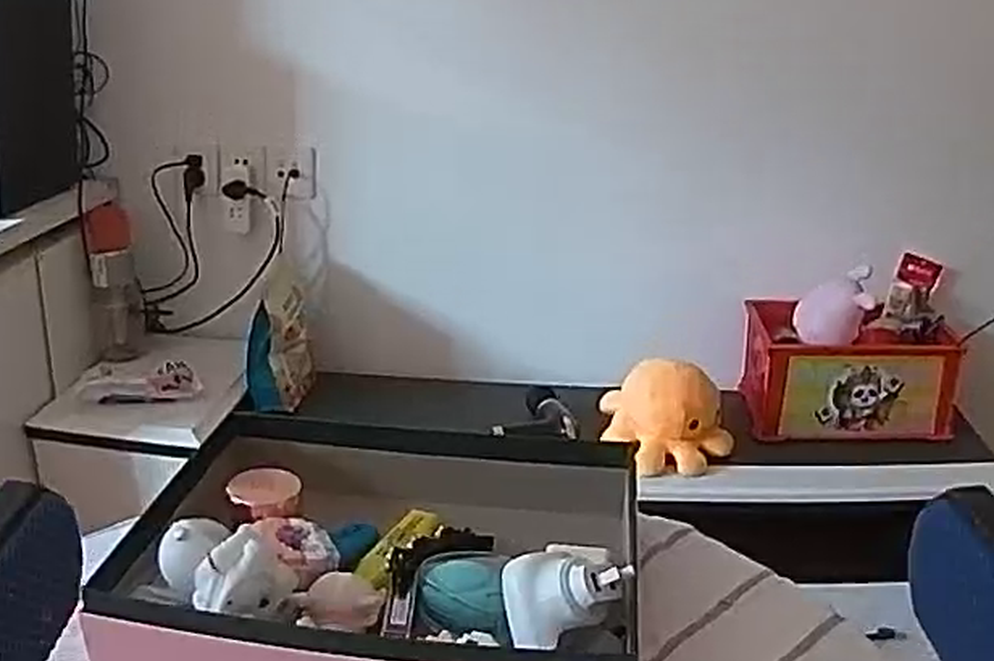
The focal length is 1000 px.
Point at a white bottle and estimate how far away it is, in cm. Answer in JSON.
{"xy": [554, 595], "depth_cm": 47.3}
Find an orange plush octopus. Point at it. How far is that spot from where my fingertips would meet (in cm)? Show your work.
Where the fingertips would meet: at (496, 486), depth ≈ 12.9 cm
Orange plush octopus: at (664, 403), depth ≈ 139.1 cm
Forward = object depth − fingertip depth = 139.1 − 12.9 = 126.2 cm
Right of the fingertips ≈ 24.9 cm
Down from the fingertips ≈ 23.7 cm
Straight-line distance = √(forward² + right² + down²) = √(126.2² + 24.9² + 23.7²) = 130.8 cm
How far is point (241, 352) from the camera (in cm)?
165.4
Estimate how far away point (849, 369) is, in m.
1.439
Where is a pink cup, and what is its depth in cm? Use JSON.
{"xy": [267, 490], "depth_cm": 57.7}
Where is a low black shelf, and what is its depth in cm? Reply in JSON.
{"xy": [441, 399], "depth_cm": 162.5}
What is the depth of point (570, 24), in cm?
159.1
